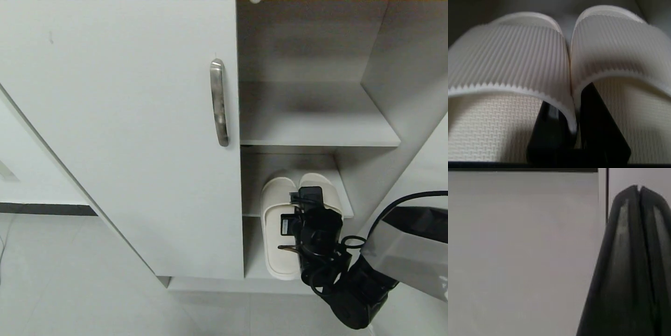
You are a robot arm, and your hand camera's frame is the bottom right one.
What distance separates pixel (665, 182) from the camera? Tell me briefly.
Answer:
It's roughly 35.5 centimeters from the lens.
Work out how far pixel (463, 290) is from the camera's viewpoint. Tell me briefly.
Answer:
Somewhere near 57.4 centimeters.
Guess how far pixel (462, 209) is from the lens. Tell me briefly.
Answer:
That's 64.3 centimeters.
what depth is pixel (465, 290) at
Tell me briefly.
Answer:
Approximately 57.3 centimeters.
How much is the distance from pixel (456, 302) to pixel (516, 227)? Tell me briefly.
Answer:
Roughly 14.8 centimeters.
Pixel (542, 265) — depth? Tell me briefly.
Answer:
About 57.9 centimeters.
